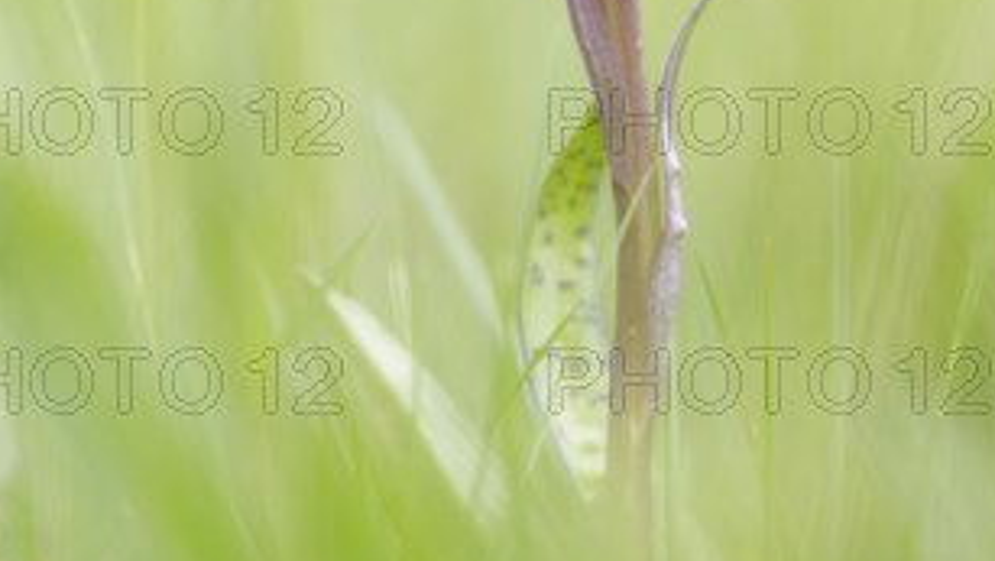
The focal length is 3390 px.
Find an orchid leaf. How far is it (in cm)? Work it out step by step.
Location: (568, 309)
Endpoints: (578, 128), (585, 491)
Size in the image = √((585 - 578)² + (491 - 128)²) = 363 px
Actual size ≈ 4.1 cm
Distance from the camera = focal length · actual size / size in the image = 3390 · 4.1 / 363 = 38.3 cm
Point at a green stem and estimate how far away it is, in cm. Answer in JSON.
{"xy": [627, 183], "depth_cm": 37.1}
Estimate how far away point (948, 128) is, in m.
0.405
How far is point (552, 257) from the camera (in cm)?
38.5
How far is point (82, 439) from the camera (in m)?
0.298
